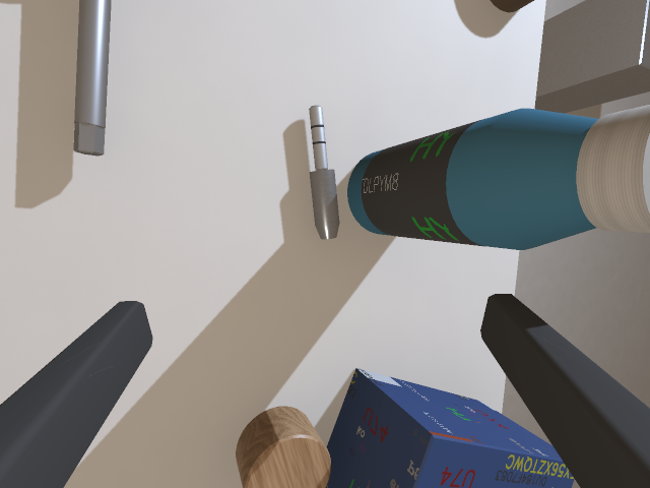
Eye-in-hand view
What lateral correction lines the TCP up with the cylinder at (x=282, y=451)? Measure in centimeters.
It comes to 1.6 cm left.
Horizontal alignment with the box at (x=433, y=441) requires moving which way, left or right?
Right!
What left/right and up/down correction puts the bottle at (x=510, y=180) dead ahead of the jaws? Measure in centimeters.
5.4 cm right and 3.6 cm up should do it.
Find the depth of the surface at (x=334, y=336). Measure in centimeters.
Close to 18.3 cm.
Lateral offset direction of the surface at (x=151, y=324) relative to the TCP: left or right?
Going by the photo, left.
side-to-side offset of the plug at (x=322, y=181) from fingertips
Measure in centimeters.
Just about 0.3 cm right.
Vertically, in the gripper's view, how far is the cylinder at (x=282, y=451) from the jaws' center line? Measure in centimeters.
Nudge it 8.4 cm down.
